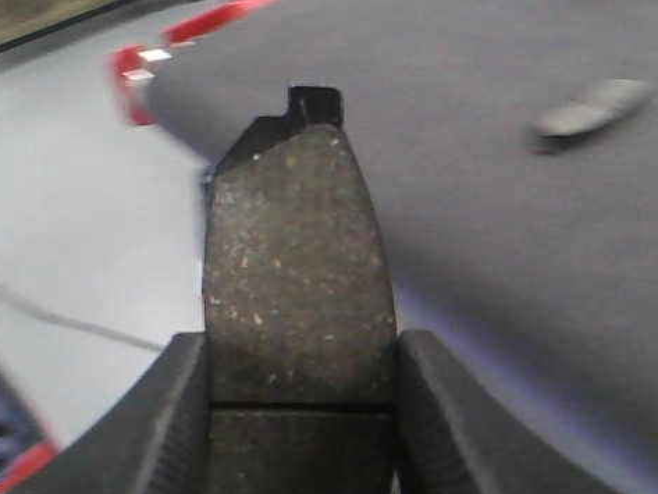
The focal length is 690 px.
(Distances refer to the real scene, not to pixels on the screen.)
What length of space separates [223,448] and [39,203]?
80.45 inches

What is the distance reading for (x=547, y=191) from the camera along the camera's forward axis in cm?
50.1

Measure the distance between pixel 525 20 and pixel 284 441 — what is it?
67.3 centimetres

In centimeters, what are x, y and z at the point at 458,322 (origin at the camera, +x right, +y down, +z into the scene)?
(8.5, 4.9, 46.1)

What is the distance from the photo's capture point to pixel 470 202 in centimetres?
50.4

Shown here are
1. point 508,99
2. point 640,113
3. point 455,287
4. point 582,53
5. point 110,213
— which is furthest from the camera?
point 110,213

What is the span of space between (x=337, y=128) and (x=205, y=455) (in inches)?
2.38

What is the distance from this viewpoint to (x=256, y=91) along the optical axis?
2.193ft

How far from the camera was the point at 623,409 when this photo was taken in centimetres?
38.6

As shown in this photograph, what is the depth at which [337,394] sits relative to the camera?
0.402ft

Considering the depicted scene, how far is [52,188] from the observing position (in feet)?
6.67

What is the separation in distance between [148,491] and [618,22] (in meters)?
0.71

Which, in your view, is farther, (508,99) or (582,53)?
(582,53)

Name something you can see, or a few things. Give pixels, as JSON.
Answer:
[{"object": "cable", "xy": [13, 294]}]

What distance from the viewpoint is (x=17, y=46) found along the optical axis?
2500 mm

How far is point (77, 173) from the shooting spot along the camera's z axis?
2.08 m

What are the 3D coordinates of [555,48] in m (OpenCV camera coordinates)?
(0.213, -0.188, 0.651)

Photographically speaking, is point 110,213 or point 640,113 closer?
point 640,113
